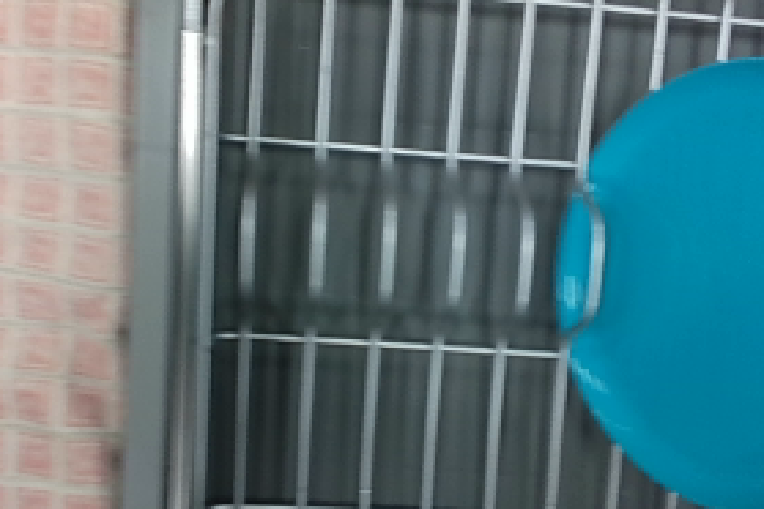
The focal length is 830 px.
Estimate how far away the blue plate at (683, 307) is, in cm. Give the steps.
Physical size ≈ 16.7 cm
Opposite edges: (659, 88), (659, 483)
Size in pixels = 483 − 88 = 395 px
Distance = focal length × physical size / size in pixels = 830 × 16.7 / 395 = 35.1 cm
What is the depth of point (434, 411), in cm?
40.3
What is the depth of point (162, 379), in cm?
32.2
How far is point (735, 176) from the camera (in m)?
0.340
